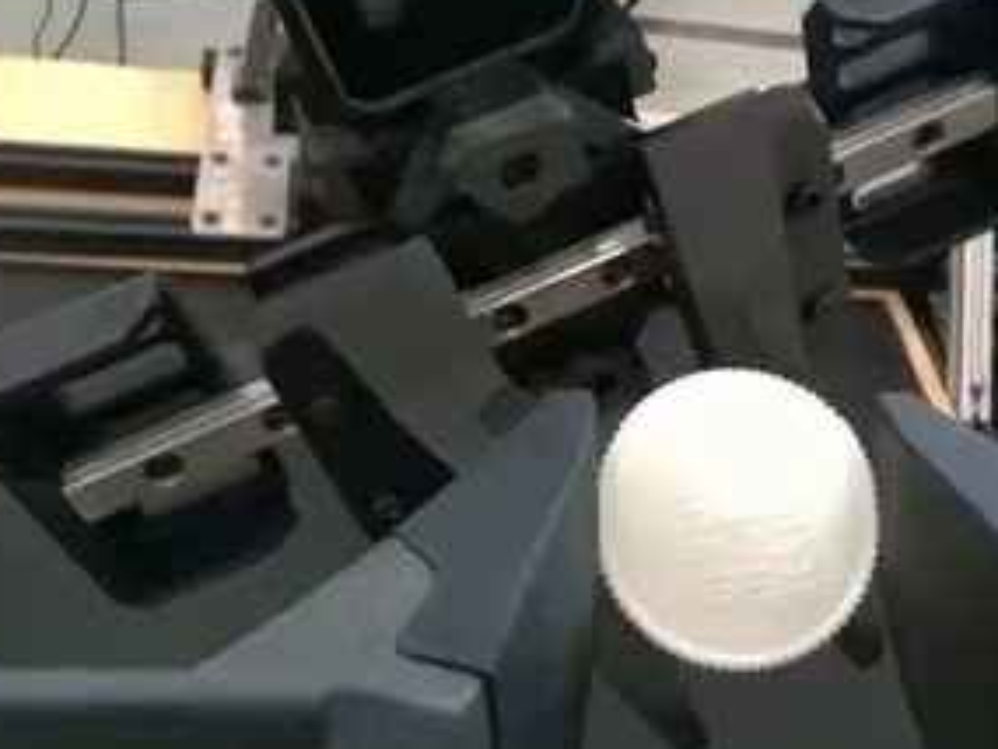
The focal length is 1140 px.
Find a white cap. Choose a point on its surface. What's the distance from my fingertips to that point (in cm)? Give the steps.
Where the fingertips would meet: at (733, 458), depth ≈ 11.0 cm
White cap: at (733, 516), depth ≈ 9.5 cm
Forward = object depth − fingertip depth = 9.5 − 11.0 = -1.5 cm
Right of the fingertips ≈ -0.1 cm
Down from the fingertips ≈ 0.2 cm
Distance = √(forward² + right² + down²) = √((-1.5)² + (-0.1)² + 0.2²) = 1.5 cm
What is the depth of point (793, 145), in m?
0.175
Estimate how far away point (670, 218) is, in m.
0.165
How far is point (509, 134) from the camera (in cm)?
17.1
